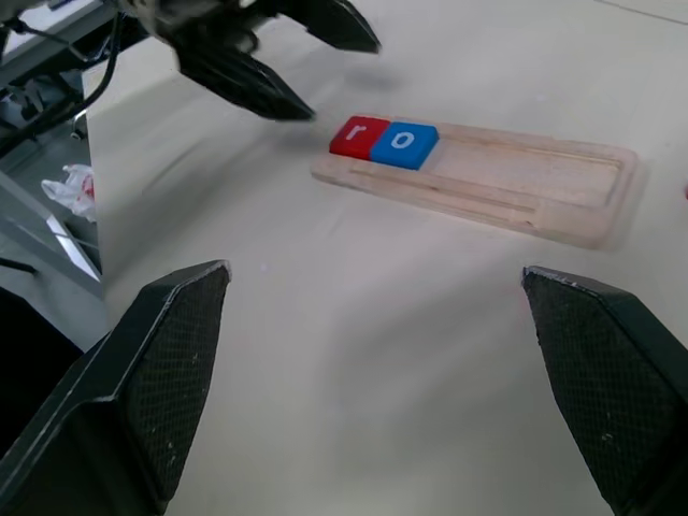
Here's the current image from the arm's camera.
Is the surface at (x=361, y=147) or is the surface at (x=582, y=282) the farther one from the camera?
surface at (x=361, y=147)
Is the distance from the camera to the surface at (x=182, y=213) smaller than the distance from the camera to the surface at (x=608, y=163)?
No
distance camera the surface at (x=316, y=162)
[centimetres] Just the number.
27.3
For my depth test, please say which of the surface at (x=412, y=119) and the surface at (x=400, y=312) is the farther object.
surface at (x=412, y=119)
